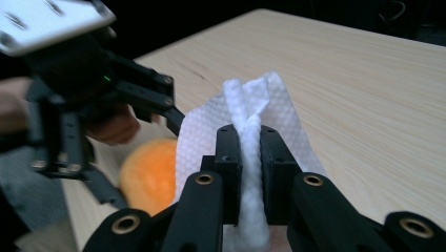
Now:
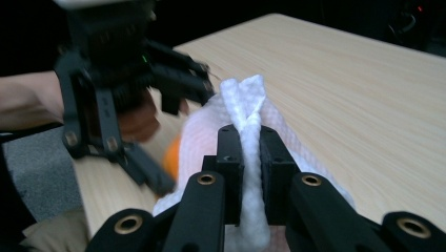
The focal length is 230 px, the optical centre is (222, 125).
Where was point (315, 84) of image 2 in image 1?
[299, 77]
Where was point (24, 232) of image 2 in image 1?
[16, 243]
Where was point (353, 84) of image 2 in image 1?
[338, 75]
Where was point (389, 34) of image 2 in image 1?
[380, 23]
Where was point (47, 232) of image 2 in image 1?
[39, 242]
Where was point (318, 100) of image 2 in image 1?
[302, 93]
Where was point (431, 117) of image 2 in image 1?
[414, 103]
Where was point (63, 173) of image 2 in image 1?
hidden
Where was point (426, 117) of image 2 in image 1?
[409, 103]
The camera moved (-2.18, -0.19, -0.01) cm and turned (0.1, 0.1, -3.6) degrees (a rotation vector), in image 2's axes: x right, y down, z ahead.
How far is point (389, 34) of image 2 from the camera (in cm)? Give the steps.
Match in image 1: (380, 23)
Lens distortion: small
With the camera's turn undone = (380, 23) rotated by (-0.1, -0.1, 3.6) degrees = (385, 34)
Parallax in x = 385 - 389 = -4 px, too small to triangulate
Depth by eye ≈ 144.4 cm
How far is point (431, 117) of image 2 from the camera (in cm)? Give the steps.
Match in image 1: (414, 103)
Lens distortion: small
With the camera's turn undone = (414, 103) rotated by (-0.1, -0.1, 3.6) degrees = (414, 116)
Parallax in x = 414 - 431 = -17 px
Pixels from centre = 414 - 222 = 192 px
Depth = (focal length × move right - pixels from centre × move ahead) / parallax = (230 × (-2.18) - 192 × (-0.01)) / (-17) = (-501.4 - (-1.92)) / (-17) = -499.48 / (-17) = 29.4 cm
